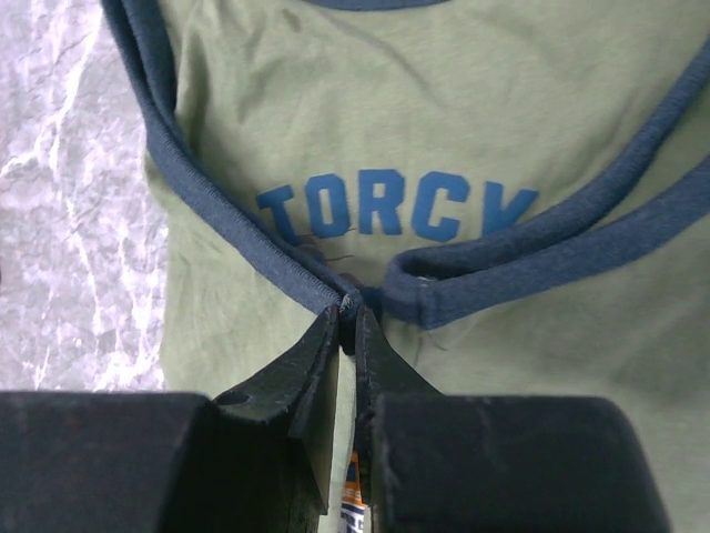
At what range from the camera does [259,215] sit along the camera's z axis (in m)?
0.198

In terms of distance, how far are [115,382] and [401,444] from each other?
29.5 centimetres

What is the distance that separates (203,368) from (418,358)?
0.391 feet

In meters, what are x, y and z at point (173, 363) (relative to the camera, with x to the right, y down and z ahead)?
(-0.104, 0.054, 0.237)

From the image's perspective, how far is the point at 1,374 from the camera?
1.078 ft

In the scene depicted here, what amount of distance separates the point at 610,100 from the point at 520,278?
64mm

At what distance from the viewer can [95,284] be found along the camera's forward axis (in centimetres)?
26.3

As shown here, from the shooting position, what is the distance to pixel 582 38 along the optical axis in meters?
0.139

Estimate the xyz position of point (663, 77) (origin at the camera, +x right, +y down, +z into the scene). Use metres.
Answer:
(0.092, -0.058, 0.132)

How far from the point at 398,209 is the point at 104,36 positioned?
0.184 meters

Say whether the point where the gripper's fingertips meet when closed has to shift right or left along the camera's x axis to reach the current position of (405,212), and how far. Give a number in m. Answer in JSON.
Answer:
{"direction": "right", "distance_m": 0.022}

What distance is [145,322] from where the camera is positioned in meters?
0.250

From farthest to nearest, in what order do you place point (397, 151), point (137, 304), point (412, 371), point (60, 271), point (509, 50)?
1. point (60, 271)
2. point (137, 304)
3. point (397, 151)
4. point (509, 50)
5. point (412, 371)

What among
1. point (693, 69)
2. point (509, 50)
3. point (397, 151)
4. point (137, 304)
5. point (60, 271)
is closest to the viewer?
point (693, 69)

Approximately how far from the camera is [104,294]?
0.261 m

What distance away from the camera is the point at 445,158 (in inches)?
6.41

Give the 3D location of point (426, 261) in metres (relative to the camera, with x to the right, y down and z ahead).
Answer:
(0.023, -0.001, 0.160)

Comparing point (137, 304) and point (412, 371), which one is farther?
point (137, 304)

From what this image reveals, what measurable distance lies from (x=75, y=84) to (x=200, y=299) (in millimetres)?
141

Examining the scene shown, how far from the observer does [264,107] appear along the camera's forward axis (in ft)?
0.617

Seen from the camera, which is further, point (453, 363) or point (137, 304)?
point (137, 304)

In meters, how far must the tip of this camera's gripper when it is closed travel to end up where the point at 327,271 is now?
0.029

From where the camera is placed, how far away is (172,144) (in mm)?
192

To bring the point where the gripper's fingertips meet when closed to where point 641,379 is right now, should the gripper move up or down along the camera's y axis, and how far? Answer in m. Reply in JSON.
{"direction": "down", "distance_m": 0.021}

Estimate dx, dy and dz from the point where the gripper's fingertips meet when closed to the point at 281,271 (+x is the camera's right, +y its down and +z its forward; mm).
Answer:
(-28, -16, 25)

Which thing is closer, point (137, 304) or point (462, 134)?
point (462, 134)

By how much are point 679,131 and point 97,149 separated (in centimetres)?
27.1
